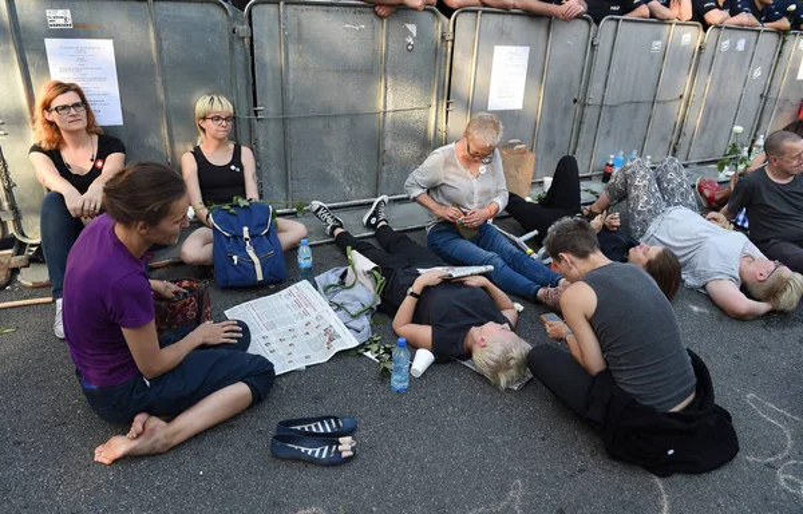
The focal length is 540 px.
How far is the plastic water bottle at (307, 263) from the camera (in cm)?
419.1
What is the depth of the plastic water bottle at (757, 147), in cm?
796.9
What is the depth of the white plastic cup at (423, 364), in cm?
320.5
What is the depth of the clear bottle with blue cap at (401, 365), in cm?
306.1
